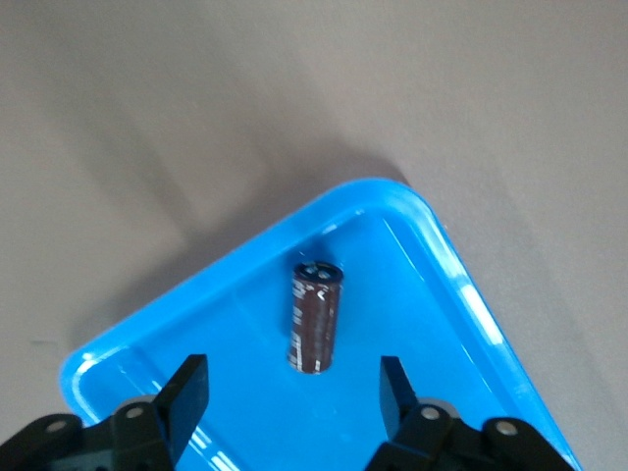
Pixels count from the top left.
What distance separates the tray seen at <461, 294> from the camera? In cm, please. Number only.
19.9
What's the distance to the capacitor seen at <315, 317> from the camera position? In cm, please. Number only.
21.2
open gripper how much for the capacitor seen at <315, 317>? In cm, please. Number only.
2.6
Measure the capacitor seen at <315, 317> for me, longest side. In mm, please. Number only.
68
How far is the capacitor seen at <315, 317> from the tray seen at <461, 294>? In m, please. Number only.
0.079
